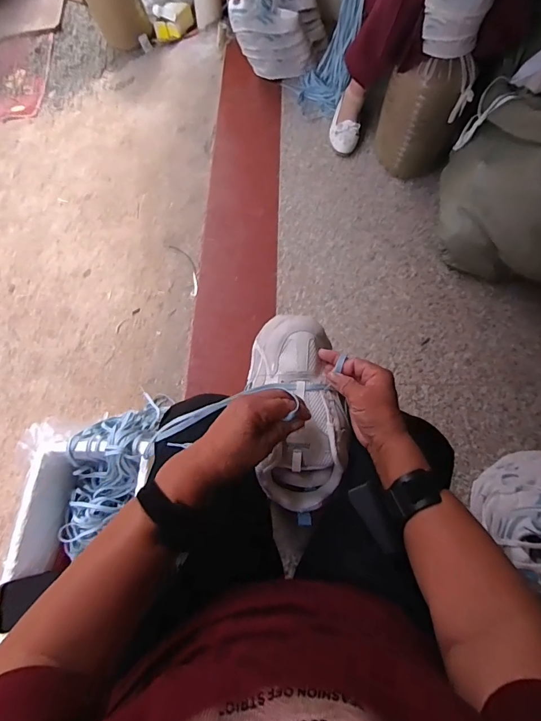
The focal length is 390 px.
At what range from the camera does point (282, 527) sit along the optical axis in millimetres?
825

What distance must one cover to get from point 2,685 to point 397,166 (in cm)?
131.4

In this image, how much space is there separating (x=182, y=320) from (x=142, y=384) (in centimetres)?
19.3

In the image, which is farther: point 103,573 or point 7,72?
point 7,72

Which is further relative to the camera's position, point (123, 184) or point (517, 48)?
point (123, 184)

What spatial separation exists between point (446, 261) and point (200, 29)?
51.99 inches

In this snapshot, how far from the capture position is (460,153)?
103.8 cm

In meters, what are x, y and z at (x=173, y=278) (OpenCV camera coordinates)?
(-0.269, -0.230, 1.107)

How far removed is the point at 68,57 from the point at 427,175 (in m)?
1.47

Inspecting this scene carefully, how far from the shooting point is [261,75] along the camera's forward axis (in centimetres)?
132.1

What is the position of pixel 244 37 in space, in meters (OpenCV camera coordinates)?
(-0.081, -1.008, 1.203)

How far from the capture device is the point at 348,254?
1.09 metres

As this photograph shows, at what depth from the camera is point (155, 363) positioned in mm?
1022

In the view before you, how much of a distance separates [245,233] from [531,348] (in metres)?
0.81

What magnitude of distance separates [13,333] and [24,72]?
113.1 cm

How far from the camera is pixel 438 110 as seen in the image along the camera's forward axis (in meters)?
0.97

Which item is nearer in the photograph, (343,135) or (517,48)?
(517,48)

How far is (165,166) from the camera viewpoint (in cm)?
126.2

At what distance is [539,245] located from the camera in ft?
2.94

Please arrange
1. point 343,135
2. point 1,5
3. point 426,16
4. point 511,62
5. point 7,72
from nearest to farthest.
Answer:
point 426,16
point 511,62
point 343,135
point 7,72
point 1,5

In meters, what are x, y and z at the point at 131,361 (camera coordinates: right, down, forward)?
(-0.357, 0.002, 1.036)

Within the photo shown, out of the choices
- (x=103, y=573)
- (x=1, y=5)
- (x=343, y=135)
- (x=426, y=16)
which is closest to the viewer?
(x=103, y=573)

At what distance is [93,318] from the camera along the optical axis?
110.8 cm
